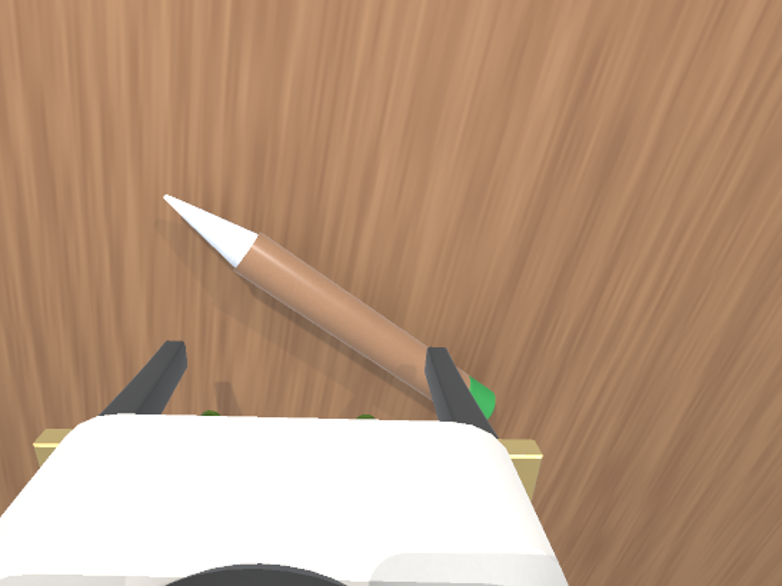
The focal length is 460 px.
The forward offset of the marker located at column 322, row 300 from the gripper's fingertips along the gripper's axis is 0.4in.
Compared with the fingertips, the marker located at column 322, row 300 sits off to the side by 0.2in right.
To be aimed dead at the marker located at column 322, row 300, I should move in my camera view up.
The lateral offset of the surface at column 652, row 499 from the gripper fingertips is 6.2in right.
